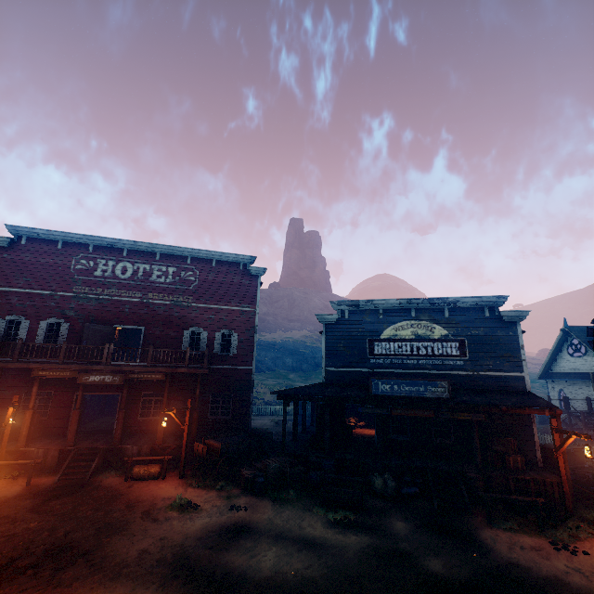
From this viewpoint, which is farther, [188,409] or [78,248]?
[78,248]

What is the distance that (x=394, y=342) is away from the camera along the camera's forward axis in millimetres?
16297

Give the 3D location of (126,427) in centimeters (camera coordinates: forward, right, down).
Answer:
(1747, -1002, 767)

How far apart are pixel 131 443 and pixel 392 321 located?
1525 centimetres

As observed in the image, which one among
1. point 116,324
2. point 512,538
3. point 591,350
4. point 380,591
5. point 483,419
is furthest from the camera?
point 591,350

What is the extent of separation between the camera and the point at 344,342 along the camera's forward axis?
55.7 ft

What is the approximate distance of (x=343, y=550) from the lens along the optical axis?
328 inches

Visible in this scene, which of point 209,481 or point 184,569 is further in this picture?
point 209,481

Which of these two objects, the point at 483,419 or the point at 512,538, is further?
the point at 483,419

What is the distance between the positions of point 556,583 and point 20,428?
22.1 metres

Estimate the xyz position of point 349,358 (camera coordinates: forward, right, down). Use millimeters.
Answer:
(16703, 2949, 3471)

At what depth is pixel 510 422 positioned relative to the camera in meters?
14.1

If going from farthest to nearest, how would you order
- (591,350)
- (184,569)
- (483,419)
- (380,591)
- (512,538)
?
(591,350), (483,419), (512,538), (184,569), (380,591)

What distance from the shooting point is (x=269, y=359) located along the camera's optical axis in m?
56.2

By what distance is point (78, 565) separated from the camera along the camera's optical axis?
7.37 metres

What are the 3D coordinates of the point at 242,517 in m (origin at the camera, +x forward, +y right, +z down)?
(10.04, -1.84, 7.45)

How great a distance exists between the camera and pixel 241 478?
1277cm

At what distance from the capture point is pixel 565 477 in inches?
429

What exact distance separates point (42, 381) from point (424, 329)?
21623 millimetres

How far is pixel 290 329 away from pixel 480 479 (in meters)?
64.1

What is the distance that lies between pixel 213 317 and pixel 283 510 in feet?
41.2

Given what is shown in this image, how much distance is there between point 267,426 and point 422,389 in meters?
17.4

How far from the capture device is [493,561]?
26.4 feet
